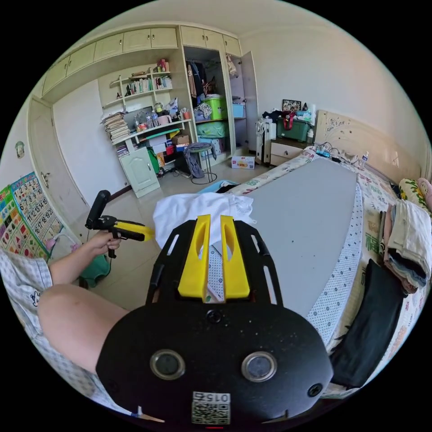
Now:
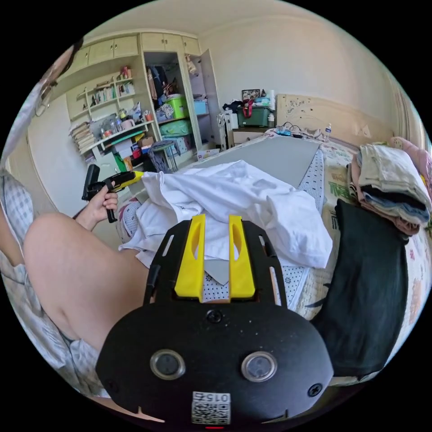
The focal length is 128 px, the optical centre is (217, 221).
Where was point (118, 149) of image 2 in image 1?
[152, 144]
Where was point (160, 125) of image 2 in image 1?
[197, 124]
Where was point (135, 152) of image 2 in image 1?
[169, 149]
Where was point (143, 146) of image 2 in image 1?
[178, 144]
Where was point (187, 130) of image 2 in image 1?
[223, 133]
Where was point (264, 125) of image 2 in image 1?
[303, 140]
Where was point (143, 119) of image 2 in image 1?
[181, 116]
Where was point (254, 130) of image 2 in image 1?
[292, 144]
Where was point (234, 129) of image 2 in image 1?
[272, 140]
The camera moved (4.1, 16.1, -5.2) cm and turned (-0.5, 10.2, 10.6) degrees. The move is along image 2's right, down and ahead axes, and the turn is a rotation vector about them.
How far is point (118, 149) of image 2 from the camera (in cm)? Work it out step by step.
Match in image 1: (152, 144)
Lens distortion: too large to triangulate
Estimated depth ≈ 202.3 cm
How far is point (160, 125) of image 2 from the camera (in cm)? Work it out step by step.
Match in image 1: (197, 124)
Lens distortion: too large to triangulate
Estimated depth ≈ 236.3 cm
